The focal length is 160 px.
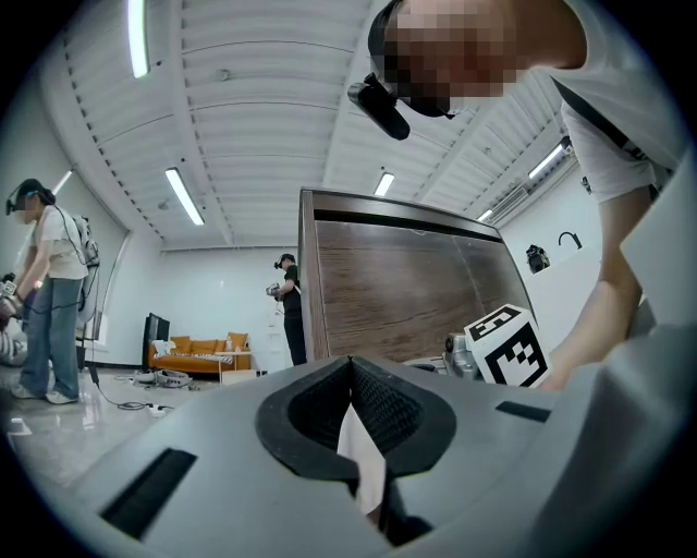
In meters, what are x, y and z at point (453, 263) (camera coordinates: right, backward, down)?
(0.261, -0.369, -0.032)

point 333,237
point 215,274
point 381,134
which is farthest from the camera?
point 215,274

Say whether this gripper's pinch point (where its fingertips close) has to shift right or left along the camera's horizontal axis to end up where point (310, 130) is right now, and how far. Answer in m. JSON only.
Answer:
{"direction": "left", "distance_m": 0.527}

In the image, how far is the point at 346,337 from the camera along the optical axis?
0.750ft

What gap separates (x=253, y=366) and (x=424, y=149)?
4.913 metres

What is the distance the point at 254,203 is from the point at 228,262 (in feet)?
5.161

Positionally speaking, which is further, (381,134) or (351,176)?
(351,176)

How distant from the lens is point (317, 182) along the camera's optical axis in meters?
2.617

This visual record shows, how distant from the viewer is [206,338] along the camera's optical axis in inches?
100.58

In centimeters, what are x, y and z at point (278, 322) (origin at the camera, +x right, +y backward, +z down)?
(-139.1, -300.5, 90.9)

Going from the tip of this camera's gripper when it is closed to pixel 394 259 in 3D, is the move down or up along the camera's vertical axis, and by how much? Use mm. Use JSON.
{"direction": "up", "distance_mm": 85}

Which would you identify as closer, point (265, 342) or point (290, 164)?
point (290, 164)

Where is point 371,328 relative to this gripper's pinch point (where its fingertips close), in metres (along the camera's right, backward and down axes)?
(0.027, -0.136, 0.028)

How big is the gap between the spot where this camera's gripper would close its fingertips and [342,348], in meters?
0.122

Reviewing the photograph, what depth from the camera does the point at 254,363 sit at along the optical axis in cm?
261.6

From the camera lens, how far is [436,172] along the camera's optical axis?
8.527 feet

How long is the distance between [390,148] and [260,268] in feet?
11.467

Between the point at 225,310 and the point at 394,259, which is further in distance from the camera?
the point at 225,310

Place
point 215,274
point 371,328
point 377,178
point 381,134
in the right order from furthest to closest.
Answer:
point 215,274 > point 377,178 > point 381,134 > point 371,328

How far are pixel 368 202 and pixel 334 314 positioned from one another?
267 mm

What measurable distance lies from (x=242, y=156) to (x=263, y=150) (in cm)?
33.5

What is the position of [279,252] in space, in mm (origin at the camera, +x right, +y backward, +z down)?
(-1684, -3755, -569)

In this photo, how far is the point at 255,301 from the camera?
313.8 cm

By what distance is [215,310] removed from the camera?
2.822 m

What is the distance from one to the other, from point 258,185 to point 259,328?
104.90 inches

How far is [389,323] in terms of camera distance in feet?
0.846

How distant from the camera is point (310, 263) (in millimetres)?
258
